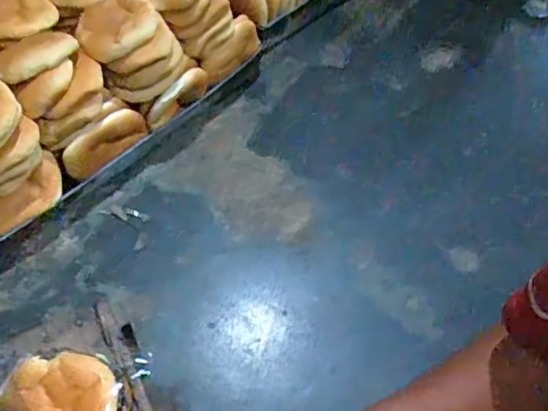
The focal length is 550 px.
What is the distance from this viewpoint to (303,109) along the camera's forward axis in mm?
1243

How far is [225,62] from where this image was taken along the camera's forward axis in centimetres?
119.3

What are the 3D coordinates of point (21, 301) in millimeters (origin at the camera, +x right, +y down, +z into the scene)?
(-441, 168, 953)

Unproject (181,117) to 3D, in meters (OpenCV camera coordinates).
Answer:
(-0.184, -0.173, 1.088)

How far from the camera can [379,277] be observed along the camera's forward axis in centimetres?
97.9

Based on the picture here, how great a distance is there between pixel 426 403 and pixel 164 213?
72.2cm

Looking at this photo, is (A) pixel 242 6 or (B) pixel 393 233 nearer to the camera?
(B) pixel 393 233

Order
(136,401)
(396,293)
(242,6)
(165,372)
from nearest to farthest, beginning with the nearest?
(136,401) < (165,372) < (396,293) < (242,6)

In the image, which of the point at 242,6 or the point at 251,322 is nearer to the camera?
the point at 251,322

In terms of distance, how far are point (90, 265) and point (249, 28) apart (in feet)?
1.900

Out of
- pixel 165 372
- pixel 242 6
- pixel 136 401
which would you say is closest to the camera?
pixel 136 401

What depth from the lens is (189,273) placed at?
101.3 centimetres

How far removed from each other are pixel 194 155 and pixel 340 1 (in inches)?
20.94

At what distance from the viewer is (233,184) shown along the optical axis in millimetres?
1123

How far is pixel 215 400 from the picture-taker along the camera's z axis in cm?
86.7

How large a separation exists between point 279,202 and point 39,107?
0.473 m

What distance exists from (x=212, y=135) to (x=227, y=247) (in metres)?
0.242

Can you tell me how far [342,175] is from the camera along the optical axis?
1.126 metres

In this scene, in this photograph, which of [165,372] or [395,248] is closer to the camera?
[165,372]

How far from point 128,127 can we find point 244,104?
0.956 ft

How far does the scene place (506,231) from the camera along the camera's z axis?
91.7 cm

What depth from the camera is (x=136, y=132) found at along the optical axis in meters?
1.030

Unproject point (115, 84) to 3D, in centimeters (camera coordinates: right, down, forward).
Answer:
(-29.1, -22.1, 100.6)
